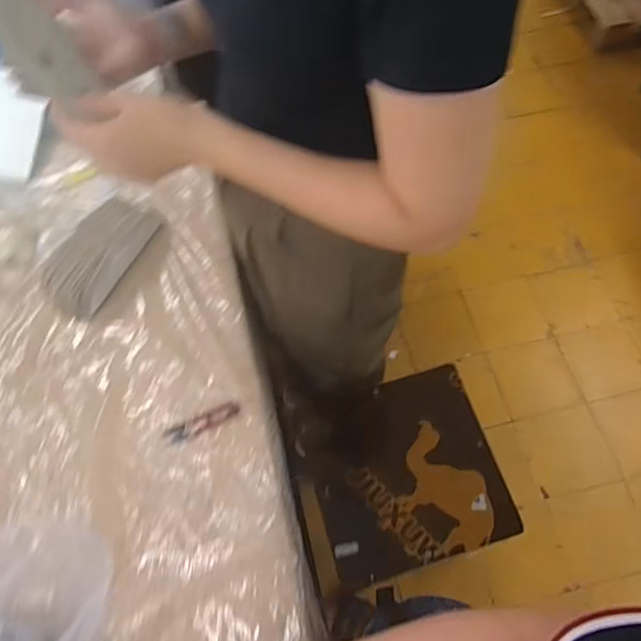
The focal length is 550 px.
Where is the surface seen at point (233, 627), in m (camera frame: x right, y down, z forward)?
(-0.094, 0.334, 0.601)

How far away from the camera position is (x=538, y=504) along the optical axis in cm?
131.7

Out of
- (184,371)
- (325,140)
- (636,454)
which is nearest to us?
(325,140)

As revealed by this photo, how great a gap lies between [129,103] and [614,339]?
4.407 feet

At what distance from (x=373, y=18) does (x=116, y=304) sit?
0.571 meters

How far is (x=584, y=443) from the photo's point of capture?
53.36 inches

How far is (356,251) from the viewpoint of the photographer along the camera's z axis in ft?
2.010

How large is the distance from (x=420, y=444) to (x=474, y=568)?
0.577m

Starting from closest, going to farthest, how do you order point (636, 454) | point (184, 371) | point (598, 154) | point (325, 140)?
1. point (325, 140)
2. point (184, 371)
3. point (636, 454)
4. point (598, 154)

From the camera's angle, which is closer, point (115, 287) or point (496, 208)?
point (115, 287)

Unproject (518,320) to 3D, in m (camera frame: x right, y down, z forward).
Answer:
(0.554, 0.001, 1.546)

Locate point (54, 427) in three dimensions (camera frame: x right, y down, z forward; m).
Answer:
(-0.342, 0.138, 0.710)

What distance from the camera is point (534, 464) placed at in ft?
4.441

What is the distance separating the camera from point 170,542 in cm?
64.6

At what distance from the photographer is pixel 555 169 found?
6.010 ft

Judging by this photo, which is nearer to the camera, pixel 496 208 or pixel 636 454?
pixel 636 454

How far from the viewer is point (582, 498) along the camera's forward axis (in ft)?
4.320

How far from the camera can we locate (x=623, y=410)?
1362 millimetres

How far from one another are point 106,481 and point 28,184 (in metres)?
0.503

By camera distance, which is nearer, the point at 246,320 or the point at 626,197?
the point at 246,320

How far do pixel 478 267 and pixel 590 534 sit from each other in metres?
0.737

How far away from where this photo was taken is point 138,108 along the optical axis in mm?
449

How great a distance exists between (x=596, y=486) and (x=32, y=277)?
128.4cm
